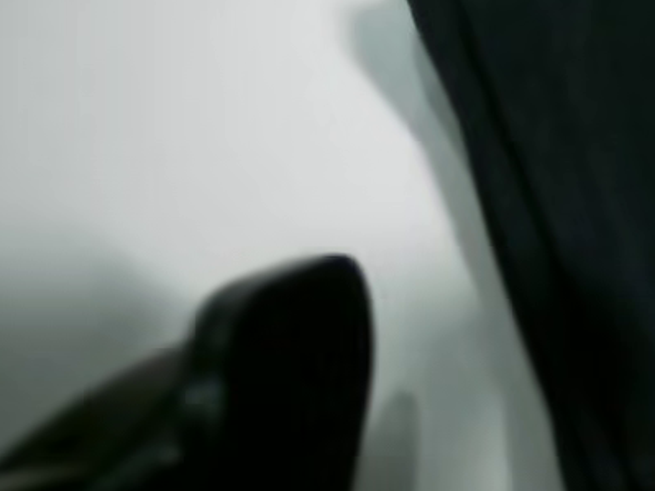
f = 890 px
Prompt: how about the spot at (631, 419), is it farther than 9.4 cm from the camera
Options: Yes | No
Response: Yes

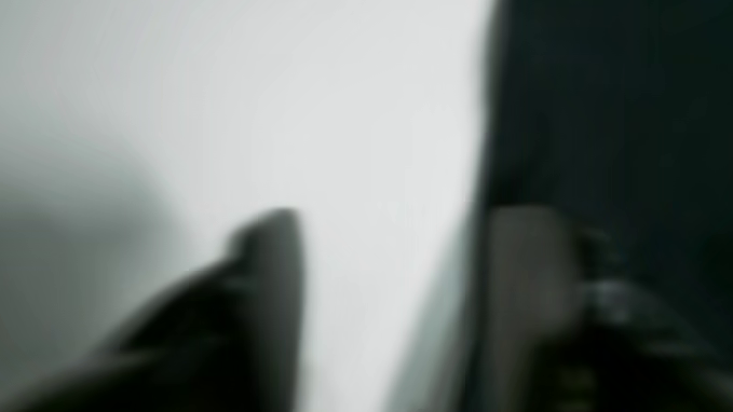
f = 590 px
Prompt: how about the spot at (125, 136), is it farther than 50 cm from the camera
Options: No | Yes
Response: No

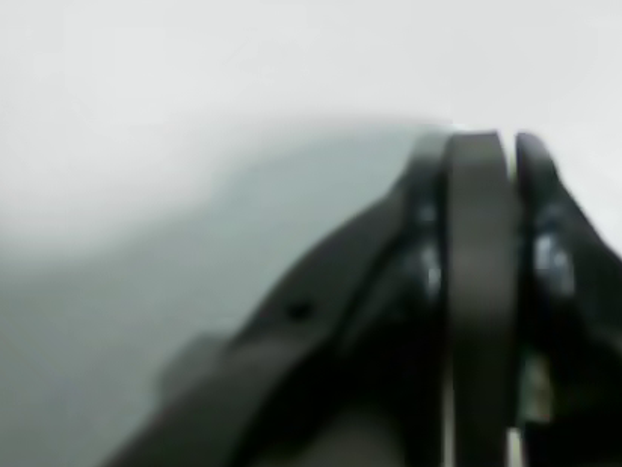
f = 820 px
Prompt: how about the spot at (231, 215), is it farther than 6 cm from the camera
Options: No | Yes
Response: Yes

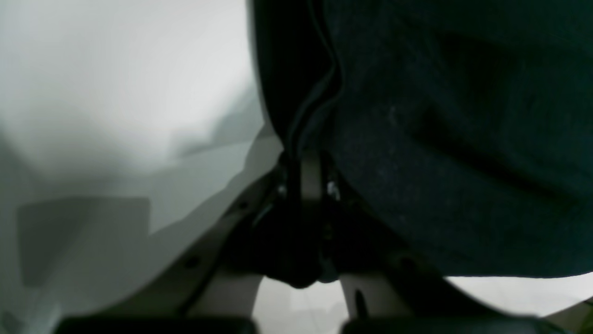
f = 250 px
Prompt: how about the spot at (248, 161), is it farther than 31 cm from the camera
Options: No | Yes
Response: No

